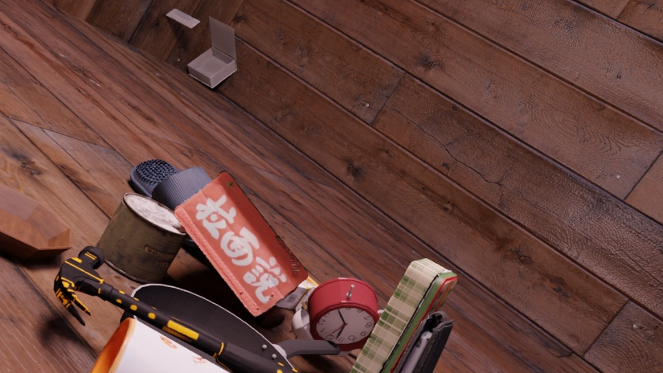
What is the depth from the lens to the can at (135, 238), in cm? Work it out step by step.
Edges: (161, 204), (122, 275)
True size across the view: about 9.6 cm
Size in the image = sqrt((161 - 122)^2 + (275 - 204)^2) = 81 px
Focal length: about 740 px
Depth = focal length * true size / size in the image = 740 * 9.6 / 81 = 87.7 cm
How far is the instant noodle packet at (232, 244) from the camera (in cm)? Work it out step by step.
Edges: (198, 192), (283, 299)
True size across the view: about 17.7 cm
Size in the image = sqrt((283 - 198)^2 + (299 - 192)^2) = 137 px
Depth = focal length * true size / size in the image = 740 * 17.7 / 137 = 95.6 cm
